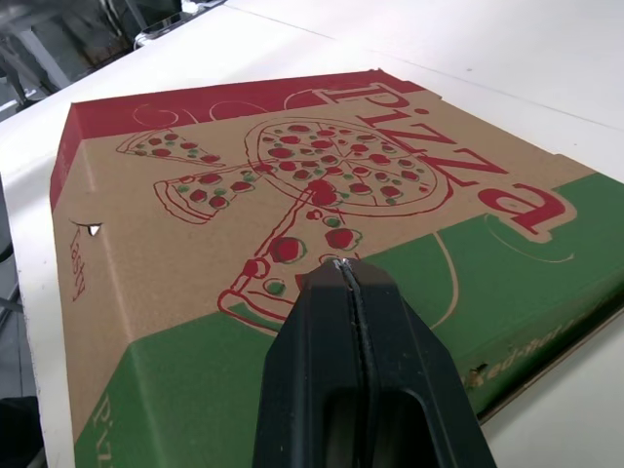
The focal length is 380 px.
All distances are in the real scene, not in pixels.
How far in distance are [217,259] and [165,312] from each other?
2.5 centimetres

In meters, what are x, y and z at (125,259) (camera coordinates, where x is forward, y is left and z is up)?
(0.120, 0.059, -0.008)

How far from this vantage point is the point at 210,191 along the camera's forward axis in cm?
15.5

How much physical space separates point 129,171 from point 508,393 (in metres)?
0.183

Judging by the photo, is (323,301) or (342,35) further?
(342,35)

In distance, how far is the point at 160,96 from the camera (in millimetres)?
216

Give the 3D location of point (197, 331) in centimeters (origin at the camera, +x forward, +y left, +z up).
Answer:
(10.2, 3.1, -2.6)

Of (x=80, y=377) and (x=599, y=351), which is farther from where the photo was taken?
(x=599, y=351)

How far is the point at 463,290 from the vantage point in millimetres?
116

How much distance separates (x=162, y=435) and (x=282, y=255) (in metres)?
0.062

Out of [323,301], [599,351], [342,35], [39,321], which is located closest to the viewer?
[323,301]

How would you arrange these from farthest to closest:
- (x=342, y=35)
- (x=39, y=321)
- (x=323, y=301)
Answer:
(x=342, y=35), (x=39, y=321), (x=323, y=301)

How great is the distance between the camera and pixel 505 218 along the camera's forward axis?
0.474 ft

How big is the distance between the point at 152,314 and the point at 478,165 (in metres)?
0.152

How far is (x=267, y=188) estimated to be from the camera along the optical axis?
158 millimetres

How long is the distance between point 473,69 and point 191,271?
13.35 inches

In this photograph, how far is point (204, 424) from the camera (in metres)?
0.082

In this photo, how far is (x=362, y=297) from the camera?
0.073 metres

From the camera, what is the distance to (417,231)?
13.7 centimetres

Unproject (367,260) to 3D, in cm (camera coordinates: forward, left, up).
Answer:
(12.3, -1.8, -0.8)

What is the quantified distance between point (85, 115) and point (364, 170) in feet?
0.463

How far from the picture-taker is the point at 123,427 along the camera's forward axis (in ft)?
0.293

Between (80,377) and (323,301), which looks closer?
(323,301)
